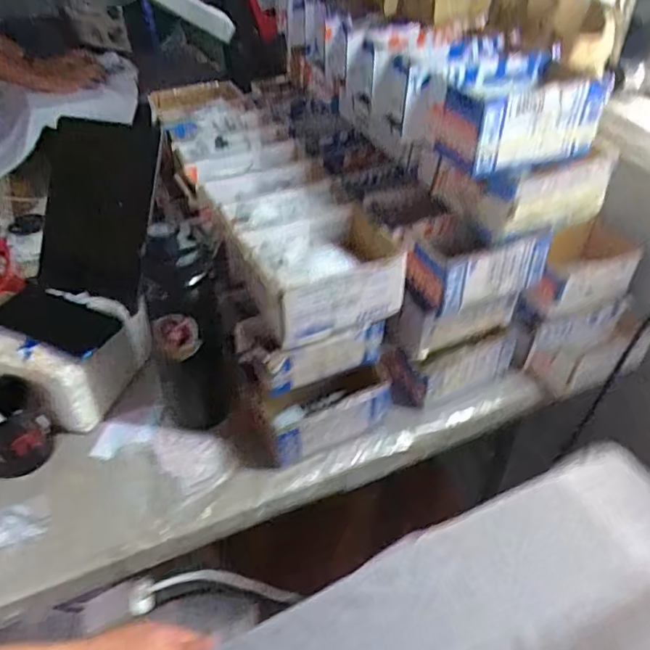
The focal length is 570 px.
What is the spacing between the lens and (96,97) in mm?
1442

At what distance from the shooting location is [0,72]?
4.620ft

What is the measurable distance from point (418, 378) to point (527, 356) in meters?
0.168

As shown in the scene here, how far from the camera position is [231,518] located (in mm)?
675

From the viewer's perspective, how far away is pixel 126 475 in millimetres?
707

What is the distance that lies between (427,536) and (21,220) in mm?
1223

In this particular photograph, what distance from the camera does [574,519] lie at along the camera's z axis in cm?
50.6

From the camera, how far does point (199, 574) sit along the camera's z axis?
0.729 metres

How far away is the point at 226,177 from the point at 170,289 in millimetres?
231

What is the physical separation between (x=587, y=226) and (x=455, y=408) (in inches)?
12.41

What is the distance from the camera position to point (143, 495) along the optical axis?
0.684 meters

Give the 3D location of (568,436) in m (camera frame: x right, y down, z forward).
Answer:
(0.372, 0.170, 0.869)

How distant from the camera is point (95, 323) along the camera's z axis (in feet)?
2.454

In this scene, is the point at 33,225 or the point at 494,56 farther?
the point at 33,225

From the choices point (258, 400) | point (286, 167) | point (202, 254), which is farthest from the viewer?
point (286, 167)

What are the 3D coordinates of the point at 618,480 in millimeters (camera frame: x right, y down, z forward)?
(283, 150, 547)

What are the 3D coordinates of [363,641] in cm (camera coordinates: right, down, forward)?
(2.9, 23.9, 42.9)

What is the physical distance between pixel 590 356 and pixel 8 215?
1.169m

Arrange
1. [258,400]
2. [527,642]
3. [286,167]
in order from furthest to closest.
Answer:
1. [286,167]
2. [258,400]
3. [527,642]

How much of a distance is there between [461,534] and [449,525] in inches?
0.59

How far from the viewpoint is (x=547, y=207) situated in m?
0.645

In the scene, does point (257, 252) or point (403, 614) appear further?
point (257, 252)
